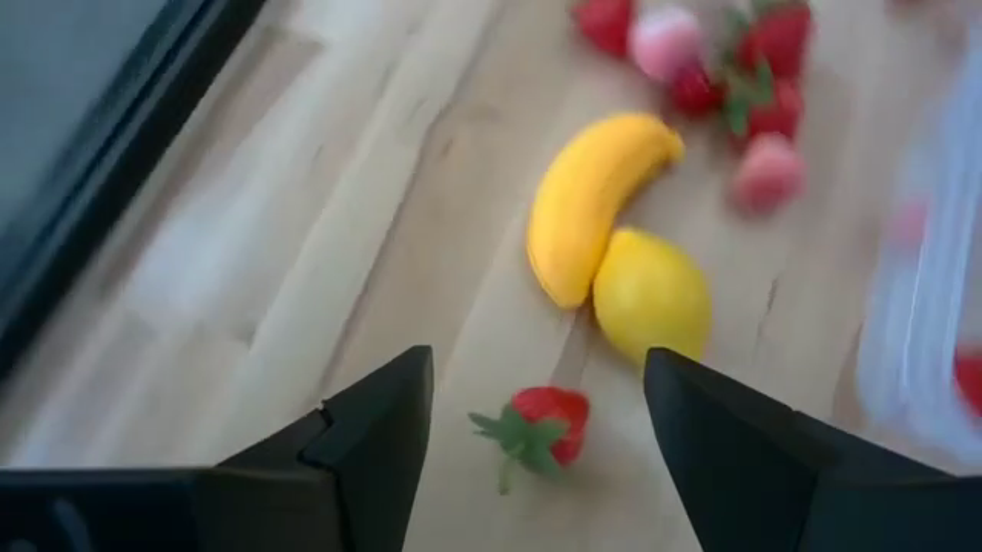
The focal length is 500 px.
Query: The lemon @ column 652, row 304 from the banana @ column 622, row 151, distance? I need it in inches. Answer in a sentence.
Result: Taking depth into account, the lemon @ column 652, row 304 and the banana @ column 622, row 151 are 2.7 in apart.
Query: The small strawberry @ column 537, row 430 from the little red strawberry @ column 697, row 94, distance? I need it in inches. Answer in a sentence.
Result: Taking depth into account, the small strawberry @ column 537, row 430 and the little red strawberry @ column 697, row 94 are 6.5 in apart.
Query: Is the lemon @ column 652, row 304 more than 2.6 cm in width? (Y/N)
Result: Y
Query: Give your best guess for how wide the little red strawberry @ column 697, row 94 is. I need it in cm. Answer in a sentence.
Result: The true width of the little red strawberry @ column 697, row 94 is 2.4 cm.
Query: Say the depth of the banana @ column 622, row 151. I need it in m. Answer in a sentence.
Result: The range from the camera to the banana @ column 622, row 151 is 0.210 m.
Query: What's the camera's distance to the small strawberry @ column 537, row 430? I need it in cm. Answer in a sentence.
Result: Measured from the camera, the small strawberry @ column 537, row 430 is 19.6 cm away.
